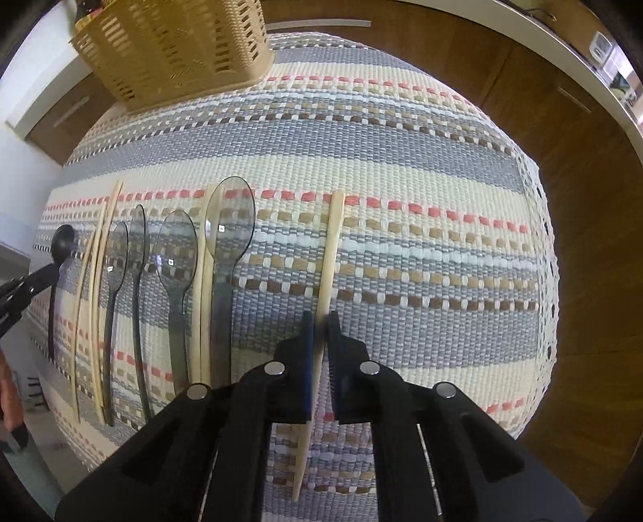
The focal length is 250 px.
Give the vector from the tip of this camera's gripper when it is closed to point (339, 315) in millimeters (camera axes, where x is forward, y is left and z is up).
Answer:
(2, -9, 7)

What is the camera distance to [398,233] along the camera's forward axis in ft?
0.46

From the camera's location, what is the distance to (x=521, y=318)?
12.3 cm

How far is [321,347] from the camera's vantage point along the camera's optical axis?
12.7 centimetres

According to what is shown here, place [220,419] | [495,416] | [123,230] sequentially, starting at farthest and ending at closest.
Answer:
[123,230] → [495,416] → [220,419]

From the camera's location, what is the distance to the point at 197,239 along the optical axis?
0.14 meters

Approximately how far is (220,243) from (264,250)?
0.097 ft

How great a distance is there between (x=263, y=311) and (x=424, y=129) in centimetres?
17.0

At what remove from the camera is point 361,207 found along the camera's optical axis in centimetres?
14.4

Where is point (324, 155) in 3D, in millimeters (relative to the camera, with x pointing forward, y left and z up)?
(155, -3, 71)

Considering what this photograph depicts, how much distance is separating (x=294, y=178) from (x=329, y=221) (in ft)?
0.12

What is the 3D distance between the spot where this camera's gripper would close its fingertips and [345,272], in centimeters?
3.4

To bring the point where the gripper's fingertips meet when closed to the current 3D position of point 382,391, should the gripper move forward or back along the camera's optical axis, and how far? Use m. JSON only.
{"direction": "back", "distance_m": 0.061}

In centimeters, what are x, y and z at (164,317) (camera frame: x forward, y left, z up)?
(13.5, 10.1, -3.7)

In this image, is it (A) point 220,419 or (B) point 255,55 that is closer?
(A) point 220,419

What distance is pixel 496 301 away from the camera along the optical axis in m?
0.13

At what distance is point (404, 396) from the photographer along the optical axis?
0.214 feet

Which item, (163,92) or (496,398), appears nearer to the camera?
(496,398)

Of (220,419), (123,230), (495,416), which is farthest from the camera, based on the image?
(123,230)

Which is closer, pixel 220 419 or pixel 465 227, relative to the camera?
pixel 220 419

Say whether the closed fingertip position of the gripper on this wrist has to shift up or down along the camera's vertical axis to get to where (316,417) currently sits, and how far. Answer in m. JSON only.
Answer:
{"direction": "down", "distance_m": 0.051}

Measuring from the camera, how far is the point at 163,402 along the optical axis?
121 millimetres

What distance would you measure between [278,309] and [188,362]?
0.07 metres

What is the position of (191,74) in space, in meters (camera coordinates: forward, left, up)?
(0.155, 0.119, 0.172)

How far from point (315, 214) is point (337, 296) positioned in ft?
0.16

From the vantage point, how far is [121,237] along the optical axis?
0.495ft

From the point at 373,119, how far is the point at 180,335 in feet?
0.65
